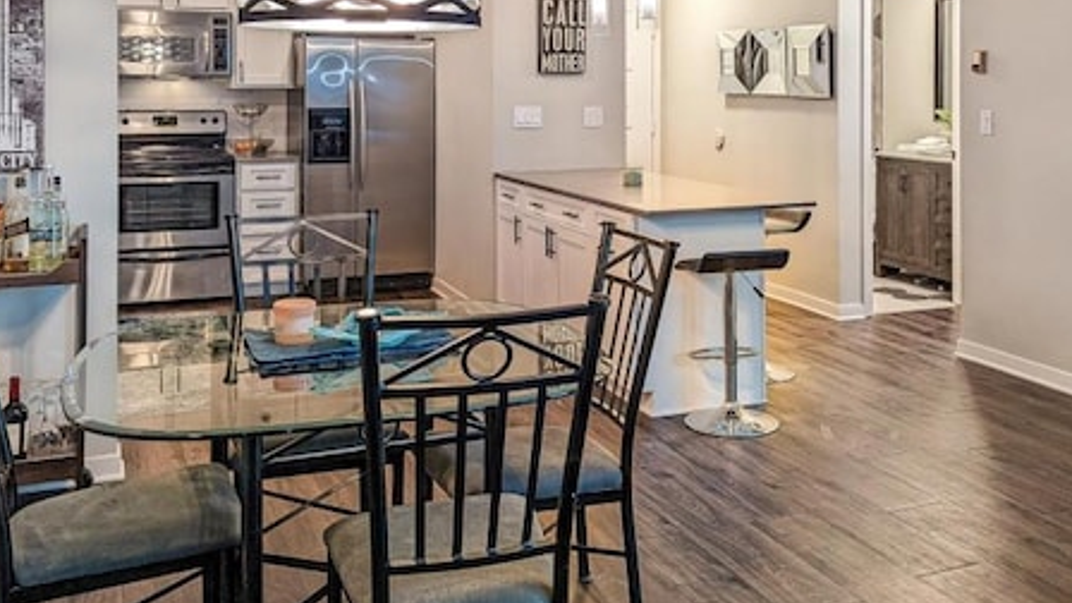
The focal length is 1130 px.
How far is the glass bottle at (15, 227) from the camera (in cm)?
359.0
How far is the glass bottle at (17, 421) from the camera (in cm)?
364.2
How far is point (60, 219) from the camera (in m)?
3.684
